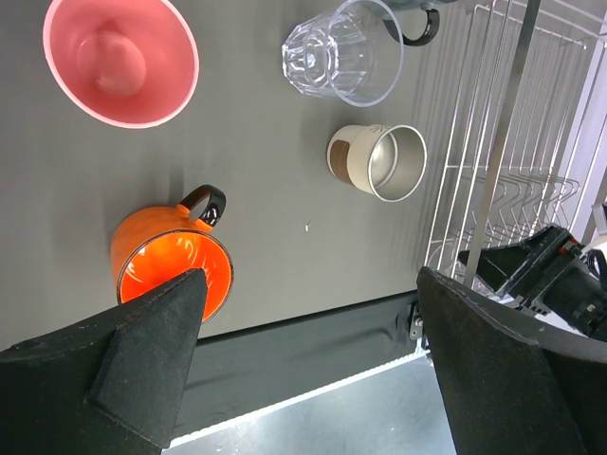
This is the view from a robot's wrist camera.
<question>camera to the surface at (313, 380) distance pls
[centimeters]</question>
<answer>51.6 centimeters.</answer>
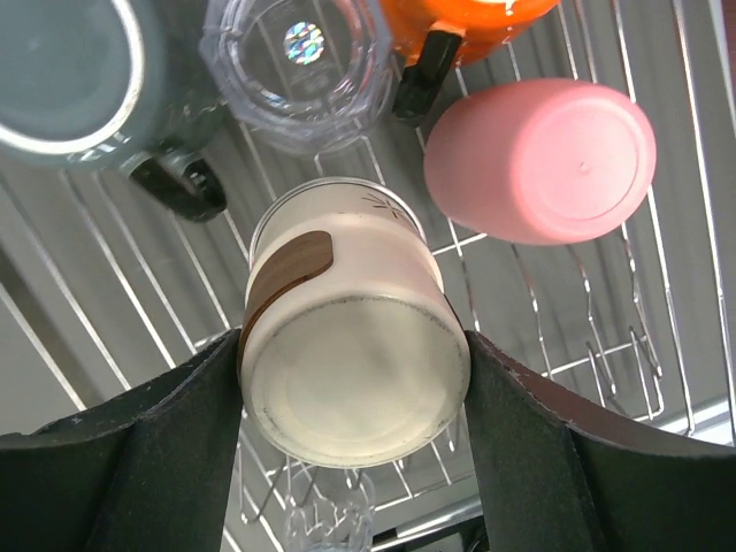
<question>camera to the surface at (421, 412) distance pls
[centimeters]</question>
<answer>12.6 centimeters.</answer>
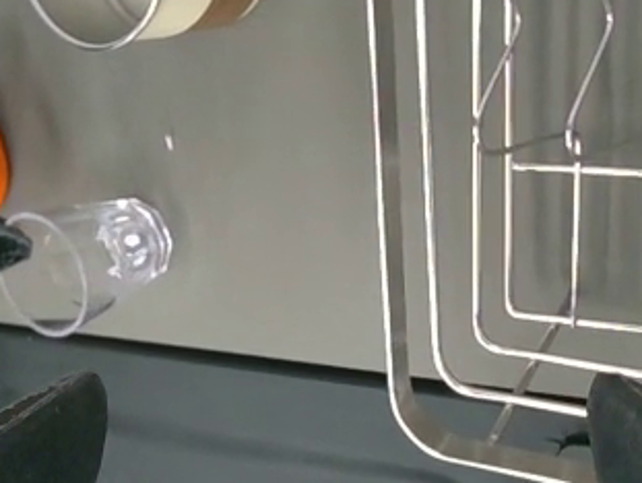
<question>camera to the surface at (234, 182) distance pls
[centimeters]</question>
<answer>42.1 centimeters.</answer>
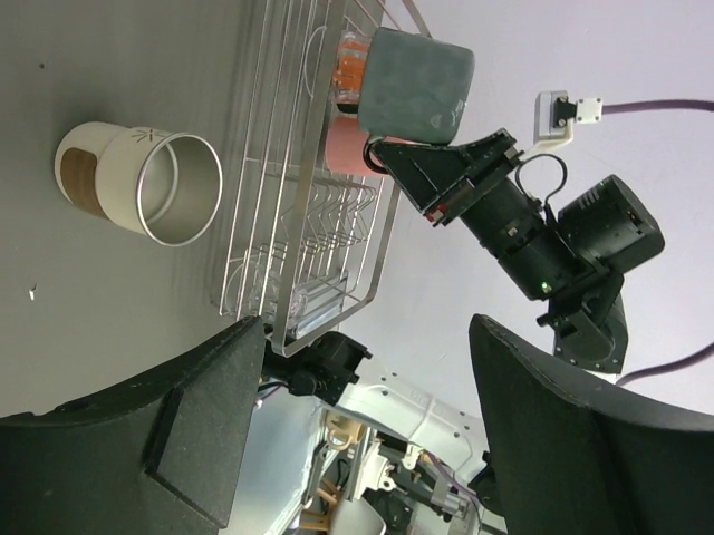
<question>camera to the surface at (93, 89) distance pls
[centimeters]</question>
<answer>29.8 centimeters.</answer>
